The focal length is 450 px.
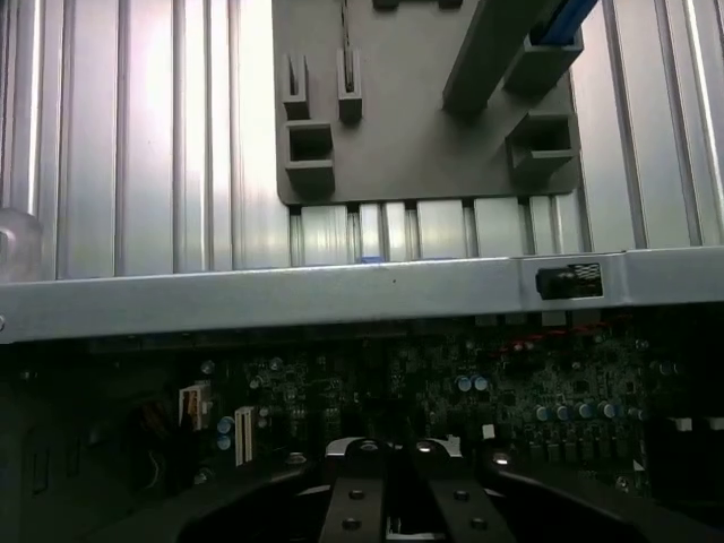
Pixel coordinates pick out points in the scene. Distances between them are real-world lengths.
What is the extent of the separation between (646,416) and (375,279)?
0.24 meters

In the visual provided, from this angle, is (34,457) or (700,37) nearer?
(34,457)

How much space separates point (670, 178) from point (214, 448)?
0.36m

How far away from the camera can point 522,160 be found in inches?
11.50

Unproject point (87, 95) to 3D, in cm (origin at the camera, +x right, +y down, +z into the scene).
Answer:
(-19.9, -13.2, 32.2)

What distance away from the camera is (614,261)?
0.438ft

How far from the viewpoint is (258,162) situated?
1.043 ft

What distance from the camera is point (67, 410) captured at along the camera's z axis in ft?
0.55

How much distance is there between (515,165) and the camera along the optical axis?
0.30 metres

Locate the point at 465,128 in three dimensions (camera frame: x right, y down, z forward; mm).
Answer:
(75, -106, 318)

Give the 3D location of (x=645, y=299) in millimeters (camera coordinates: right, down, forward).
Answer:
(85, 7, 132)

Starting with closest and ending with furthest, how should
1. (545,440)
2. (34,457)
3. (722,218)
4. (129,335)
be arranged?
(129,335) < (34,457) < (545,440) < (722,218)

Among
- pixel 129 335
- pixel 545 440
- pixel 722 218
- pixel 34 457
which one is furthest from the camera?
pixel 722 218

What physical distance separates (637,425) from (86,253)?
1.243ft

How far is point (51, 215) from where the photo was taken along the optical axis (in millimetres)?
309

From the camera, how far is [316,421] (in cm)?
27.3

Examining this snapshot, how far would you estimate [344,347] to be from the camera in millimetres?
280

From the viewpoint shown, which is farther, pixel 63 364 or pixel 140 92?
pixel 140 92

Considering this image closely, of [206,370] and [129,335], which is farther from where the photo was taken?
[206,370]

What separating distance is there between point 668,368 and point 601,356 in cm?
4.3

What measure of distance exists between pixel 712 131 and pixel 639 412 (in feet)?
0.70

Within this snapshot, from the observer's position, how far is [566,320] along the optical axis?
258 mm
